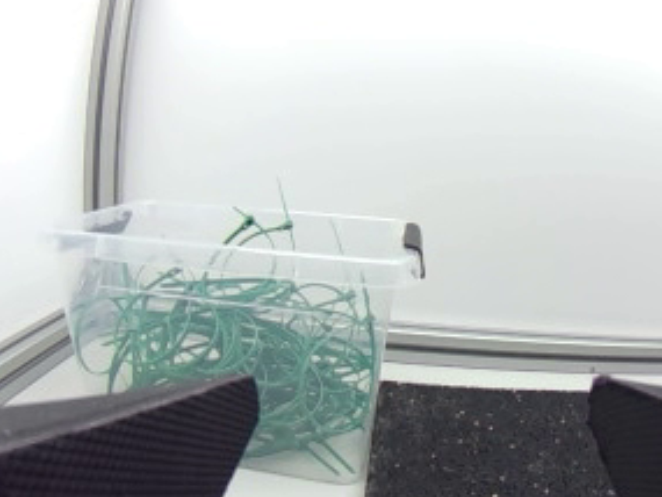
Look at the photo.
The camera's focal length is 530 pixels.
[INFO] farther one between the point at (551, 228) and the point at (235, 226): the point at (551, 228)
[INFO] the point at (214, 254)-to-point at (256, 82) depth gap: 29.3 cm
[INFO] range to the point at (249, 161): 63.2 cm
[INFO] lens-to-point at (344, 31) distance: 58.5 cm
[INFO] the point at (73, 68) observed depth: 55.1 cm
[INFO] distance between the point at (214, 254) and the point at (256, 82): 35.7 cm
